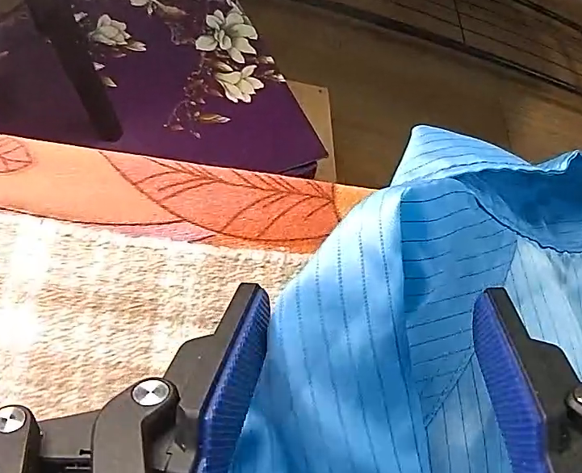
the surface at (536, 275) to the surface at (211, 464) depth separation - 75 millimetres
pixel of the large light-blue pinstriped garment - (446, 388)
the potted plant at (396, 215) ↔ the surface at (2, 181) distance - Can't see any potted plant
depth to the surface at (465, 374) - 129 millimetres
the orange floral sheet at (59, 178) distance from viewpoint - 150 millimetres
